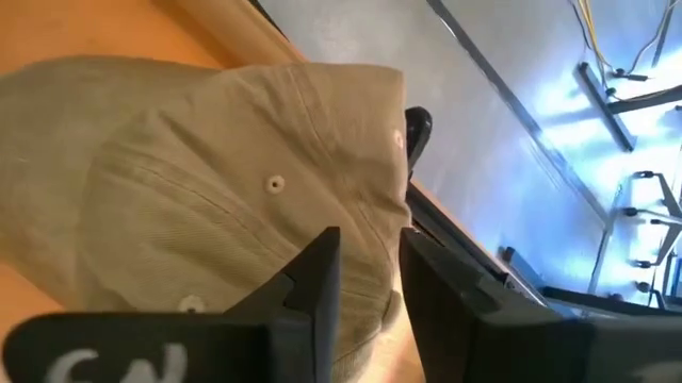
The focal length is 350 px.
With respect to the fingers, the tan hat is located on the left.
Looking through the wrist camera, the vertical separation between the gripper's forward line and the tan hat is 1.3cm up.
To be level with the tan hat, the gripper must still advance 4.7cm.
